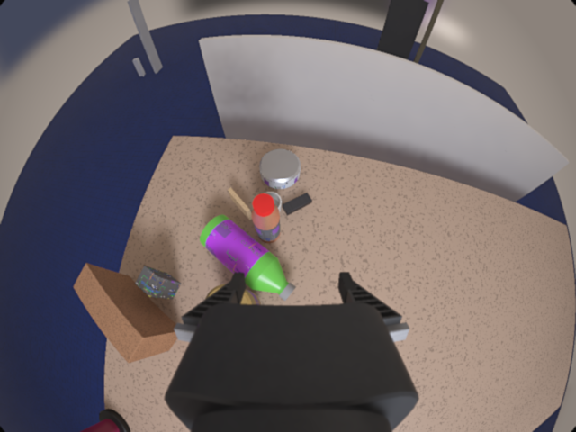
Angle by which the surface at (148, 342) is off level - 90 degrees
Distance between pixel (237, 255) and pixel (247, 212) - 89 mm
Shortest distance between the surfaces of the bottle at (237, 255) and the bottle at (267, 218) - 12 mm
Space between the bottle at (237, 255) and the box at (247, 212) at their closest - 28 mm
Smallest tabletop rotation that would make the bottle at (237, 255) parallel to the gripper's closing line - 38 degrees
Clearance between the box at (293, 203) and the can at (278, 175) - 32 mm
